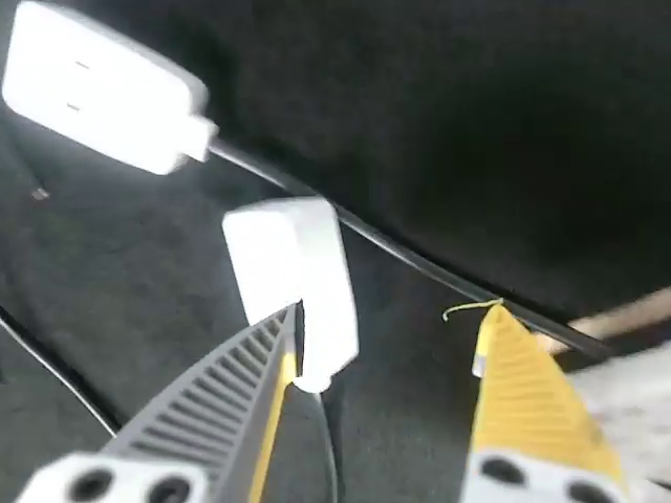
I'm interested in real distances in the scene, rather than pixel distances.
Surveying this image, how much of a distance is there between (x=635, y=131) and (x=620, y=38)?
1.02 inches

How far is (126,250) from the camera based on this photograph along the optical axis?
7.69 inches

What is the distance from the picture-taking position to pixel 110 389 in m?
0.220

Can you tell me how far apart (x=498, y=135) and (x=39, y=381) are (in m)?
0.234

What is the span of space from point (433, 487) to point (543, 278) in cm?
9.6

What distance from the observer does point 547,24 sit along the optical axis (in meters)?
0.129

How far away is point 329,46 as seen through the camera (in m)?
0.147

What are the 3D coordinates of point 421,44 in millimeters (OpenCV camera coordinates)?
(25, -61, 139)

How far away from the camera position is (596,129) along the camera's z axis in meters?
0.137

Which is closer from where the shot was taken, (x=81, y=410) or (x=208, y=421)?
(x=208, y=421)

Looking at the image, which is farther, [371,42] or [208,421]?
[371,42]

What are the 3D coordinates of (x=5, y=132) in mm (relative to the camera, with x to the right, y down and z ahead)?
(-137, -50, 196)

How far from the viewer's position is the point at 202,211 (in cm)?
18.0

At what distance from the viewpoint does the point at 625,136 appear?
0.446ft

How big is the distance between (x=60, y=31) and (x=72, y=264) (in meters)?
0.100

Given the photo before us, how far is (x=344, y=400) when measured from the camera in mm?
187

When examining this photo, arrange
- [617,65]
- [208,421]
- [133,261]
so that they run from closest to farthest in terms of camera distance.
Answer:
[208,421]
[617,65]
[133,261]
